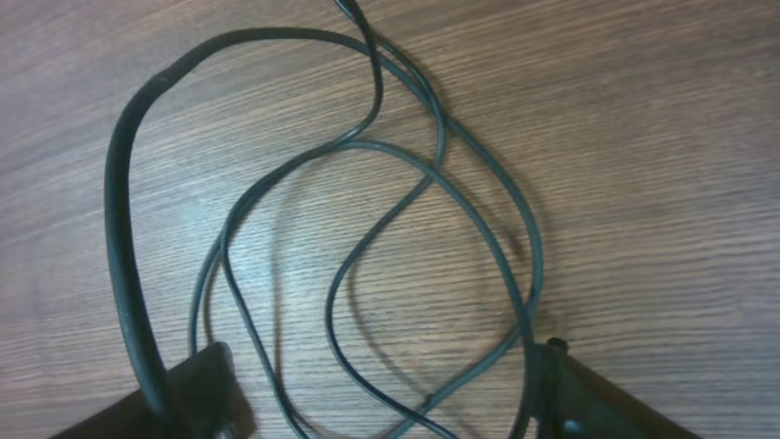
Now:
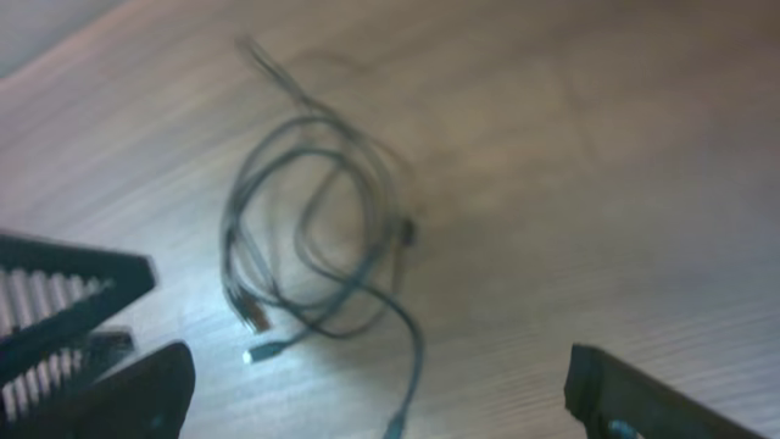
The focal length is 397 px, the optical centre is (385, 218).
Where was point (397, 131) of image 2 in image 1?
[552, 139]
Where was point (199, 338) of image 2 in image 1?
hidden
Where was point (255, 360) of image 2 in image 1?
out of view
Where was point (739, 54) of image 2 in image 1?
out of view
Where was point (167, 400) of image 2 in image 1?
on the gripper
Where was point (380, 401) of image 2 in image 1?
out of view
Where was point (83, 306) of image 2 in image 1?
moved
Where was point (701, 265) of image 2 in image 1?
out of view
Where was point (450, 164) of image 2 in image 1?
[656, 232]
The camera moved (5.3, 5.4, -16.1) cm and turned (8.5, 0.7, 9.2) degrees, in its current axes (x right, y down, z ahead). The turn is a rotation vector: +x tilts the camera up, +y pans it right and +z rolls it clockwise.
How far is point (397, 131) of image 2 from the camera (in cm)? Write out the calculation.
Same point in image 1: (552, 139)
Lens distortion: small
Without the rotation = (552, 139) rotated by (-8.5, -0.7, -9.2) degrees = (533, 174)
Shift in x = 533 - 397 = 136 px
Pixels from centre = 533 - 385 = 148 px
Depth = (focal length * move right - pixels from centre * move ahead) / shift = (397 * 5.3 - 148 * (-16.1)) / 136 = (2104.1 - (-2382.8)) / 136 = 4486.9 / 136 = 33.0 cm
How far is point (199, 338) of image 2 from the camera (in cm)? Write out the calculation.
Same point in image 1: hidden, so can't triangulate
Depth: about 35.4 cm
